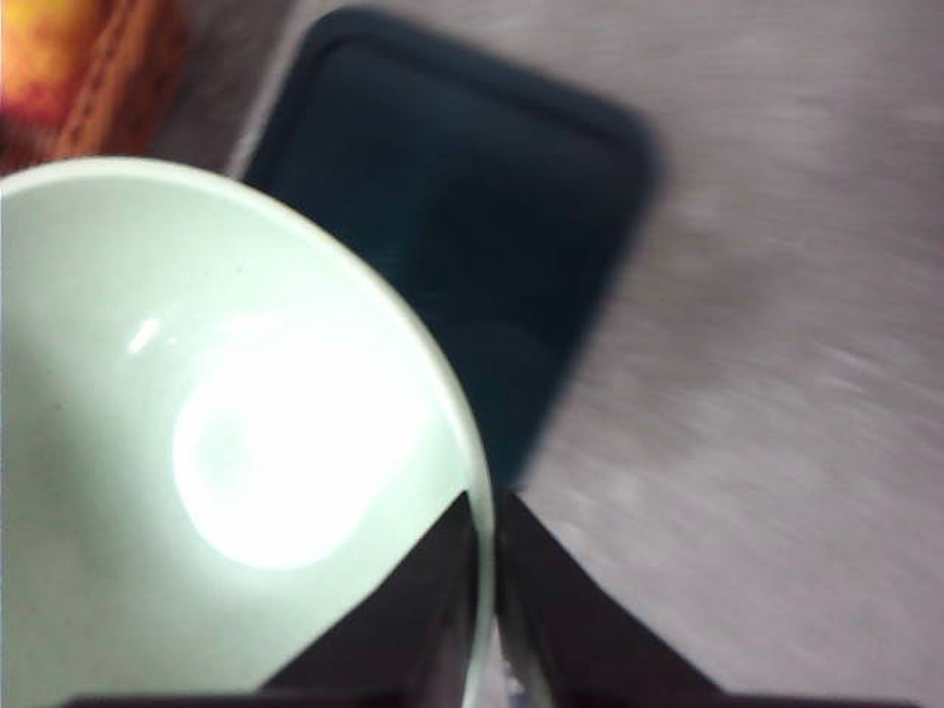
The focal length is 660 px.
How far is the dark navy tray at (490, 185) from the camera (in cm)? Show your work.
Real size ≈ 15.8 cm
Edge pixels: (257, 149), (592, 312)
Size in the image = sqrt((592 - 257)^2 + (312 - 149)^2) = 373 px
Depth = focal length * real size / size in the image = 660 * 15.8 / 373 = 28.0 cm
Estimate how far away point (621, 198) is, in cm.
25.9
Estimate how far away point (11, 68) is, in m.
0.240
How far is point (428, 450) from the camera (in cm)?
14.3
